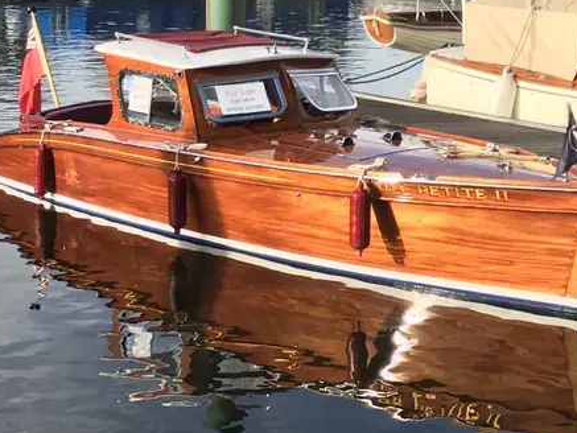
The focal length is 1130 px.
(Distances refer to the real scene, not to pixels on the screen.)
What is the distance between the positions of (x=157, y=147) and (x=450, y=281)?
3461 millimetres

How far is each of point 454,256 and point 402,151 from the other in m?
1.50

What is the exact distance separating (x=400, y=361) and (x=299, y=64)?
4238mm

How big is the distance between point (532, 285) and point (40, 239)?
5.74m

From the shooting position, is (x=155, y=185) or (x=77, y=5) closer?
(x=155, y=185)

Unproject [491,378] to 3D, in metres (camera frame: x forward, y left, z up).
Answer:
(9.14, -1.64, -1.30)

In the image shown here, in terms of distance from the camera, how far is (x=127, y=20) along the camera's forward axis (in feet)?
126

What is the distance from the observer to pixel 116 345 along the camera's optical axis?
986cm

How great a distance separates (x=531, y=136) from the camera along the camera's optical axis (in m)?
14.3

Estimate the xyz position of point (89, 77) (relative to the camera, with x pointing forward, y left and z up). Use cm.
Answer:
(2565, 452, 316)

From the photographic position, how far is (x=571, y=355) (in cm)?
966

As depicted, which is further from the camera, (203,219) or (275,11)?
(275,11)

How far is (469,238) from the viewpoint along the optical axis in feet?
33.8

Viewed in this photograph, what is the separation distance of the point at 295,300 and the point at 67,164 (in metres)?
3.80

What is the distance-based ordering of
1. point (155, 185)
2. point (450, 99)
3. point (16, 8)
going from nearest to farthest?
point (155, 185) < point (450, 99) < point (16, 8)

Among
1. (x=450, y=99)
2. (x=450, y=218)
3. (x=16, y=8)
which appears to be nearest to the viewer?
(x=450, y=218)

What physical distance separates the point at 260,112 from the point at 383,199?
88.5 inches

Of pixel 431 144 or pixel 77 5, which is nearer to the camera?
pixel 431 144

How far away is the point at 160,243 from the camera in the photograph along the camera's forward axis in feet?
41.1

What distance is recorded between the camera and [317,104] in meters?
12.6

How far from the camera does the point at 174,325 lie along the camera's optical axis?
1038 cm

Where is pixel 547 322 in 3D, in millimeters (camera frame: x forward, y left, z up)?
(10238, -2334, -958)

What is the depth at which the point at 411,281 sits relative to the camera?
35.5 feet
